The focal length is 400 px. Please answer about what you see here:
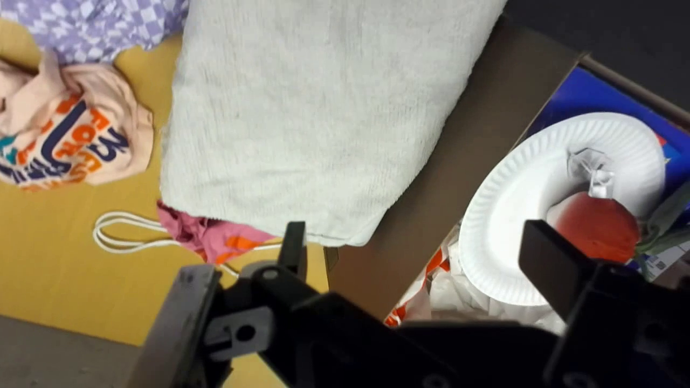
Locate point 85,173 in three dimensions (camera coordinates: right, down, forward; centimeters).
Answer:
(-35.7, -2.9, 54.6)

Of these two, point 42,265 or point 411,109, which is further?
point 42,265

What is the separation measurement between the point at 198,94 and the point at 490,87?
11.80 inches

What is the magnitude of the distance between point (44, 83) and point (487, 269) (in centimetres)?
57.0

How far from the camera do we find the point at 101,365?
2.433 feet

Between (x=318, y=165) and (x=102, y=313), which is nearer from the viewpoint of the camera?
(x=318, y=165)

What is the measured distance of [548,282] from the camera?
0.458ft

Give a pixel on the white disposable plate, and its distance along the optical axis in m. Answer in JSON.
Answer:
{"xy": [514, 215], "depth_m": 0.445}

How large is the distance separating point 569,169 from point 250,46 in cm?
34.8

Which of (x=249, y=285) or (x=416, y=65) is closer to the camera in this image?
(x=249, y=285)

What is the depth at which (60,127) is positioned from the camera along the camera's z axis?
1.580 ft

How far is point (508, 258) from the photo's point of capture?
486 mm

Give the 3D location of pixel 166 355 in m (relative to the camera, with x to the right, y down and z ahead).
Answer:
(-0.037, 0.034, 0.083)

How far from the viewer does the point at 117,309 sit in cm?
74.5

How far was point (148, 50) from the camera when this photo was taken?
0.481 meters

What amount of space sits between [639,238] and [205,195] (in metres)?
0.473

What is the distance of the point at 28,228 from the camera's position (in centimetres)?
62.0

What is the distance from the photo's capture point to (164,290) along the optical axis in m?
0.734
